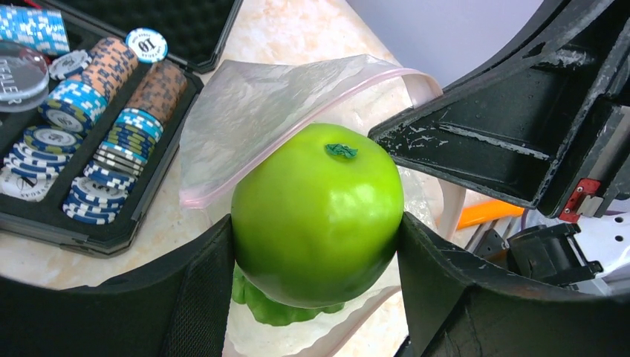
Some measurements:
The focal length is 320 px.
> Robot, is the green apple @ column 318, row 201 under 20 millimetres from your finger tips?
no
